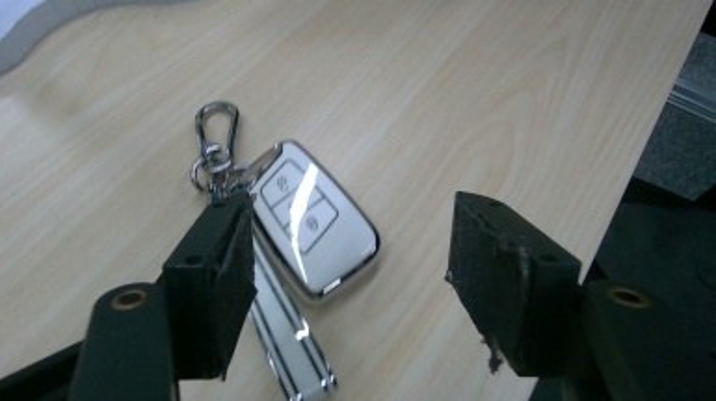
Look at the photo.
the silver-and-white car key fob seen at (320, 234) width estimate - 1.4 in
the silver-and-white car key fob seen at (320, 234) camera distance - 6.3 in
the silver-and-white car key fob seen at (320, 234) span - 2.2 in
